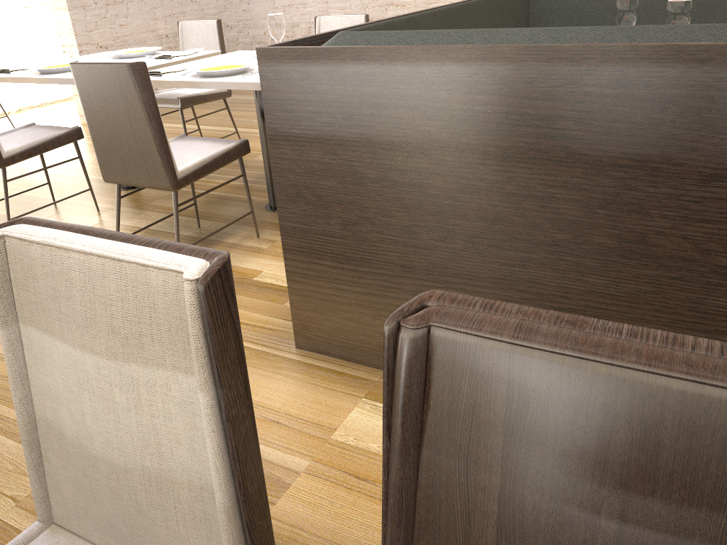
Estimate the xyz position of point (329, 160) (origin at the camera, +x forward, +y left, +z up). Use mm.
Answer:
(1765, 95, 242)

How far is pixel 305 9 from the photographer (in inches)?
258

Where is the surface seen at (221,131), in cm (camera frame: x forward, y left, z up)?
(520, 117, 95)

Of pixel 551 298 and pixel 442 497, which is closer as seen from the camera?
pixel 442 497

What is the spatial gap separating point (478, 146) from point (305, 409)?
90cm

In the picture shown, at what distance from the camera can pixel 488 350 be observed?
0.49 metres

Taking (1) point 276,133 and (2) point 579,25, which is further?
(2) point 579,25

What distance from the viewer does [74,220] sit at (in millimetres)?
3462

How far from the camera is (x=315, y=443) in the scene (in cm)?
170

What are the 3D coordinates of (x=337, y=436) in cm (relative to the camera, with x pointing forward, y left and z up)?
(172, 7, -52)

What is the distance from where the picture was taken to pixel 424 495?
0.56 m

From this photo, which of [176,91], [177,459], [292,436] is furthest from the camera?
[176,91]

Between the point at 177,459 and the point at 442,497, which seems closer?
the point at 442,497

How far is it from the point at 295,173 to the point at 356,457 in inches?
31.9

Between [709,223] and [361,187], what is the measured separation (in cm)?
86

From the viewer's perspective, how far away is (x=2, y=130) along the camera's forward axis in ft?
19.2

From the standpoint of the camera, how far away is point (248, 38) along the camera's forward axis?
704cm

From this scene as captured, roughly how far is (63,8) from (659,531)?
6.21m

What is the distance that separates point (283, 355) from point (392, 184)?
2.45 feet

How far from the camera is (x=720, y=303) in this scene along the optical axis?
141 cm

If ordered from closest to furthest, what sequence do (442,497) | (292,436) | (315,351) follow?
(442,497)
(292,436)
(315,351)

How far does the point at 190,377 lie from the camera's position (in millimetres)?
670

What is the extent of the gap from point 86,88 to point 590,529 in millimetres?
2475
